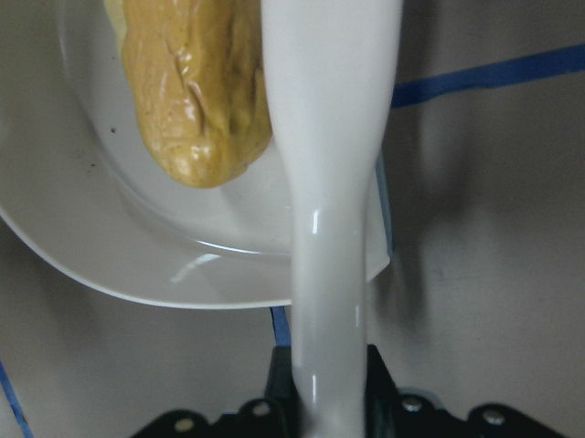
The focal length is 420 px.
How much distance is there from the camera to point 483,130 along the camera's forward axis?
17.8 centimetres

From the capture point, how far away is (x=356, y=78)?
4.56 inches

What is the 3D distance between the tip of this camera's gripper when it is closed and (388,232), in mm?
77

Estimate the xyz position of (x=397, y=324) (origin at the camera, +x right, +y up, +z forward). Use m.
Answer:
(0.051, -0.056, 0.217)

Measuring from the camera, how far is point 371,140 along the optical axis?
12.2cm

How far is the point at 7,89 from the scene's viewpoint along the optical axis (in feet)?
0.61

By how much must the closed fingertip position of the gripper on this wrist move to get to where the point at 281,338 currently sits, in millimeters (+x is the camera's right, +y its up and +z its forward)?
(-20, -10, 82)

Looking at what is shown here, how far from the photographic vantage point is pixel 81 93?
211mm

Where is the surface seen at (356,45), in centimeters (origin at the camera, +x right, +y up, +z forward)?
(1.6, 4.6, 11.4)

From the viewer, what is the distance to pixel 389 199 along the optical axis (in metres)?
0.20

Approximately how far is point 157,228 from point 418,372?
154mm

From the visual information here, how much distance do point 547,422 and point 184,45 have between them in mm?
238

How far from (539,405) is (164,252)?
7.84 inches

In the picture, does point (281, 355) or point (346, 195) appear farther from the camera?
point (281, 355)

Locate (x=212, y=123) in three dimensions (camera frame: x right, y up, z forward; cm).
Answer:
(-3.0, 3.2, 14.7)

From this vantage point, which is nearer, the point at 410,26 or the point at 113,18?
the point at 113,18

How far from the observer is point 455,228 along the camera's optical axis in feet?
0.64

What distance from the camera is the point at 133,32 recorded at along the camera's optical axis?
0.14 metres

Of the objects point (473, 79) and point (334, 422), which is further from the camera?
point (473, 79)

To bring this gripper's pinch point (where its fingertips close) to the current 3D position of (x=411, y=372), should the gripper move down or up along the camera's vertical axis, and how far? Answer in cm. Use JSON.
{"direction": "down", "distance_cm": 2.3}

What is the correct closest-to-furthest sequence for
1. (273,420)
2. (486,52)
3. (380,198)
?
(273,420) < (486,52) < (380,198)

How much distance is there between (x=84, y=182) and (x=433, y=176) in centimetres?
16.6

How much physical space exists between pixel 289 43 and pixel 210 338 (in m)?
0.19

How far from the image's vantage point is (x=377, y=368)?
0.14 metres

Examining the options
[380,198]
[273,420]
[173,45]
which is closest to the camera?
[273,420]

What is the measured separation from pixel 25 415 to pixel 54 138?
254 mm

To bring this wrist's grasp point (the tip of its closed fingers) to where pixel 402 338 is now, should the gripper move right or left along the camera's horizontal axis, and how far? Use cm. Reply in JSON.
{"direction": "right", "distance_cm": 4.3}
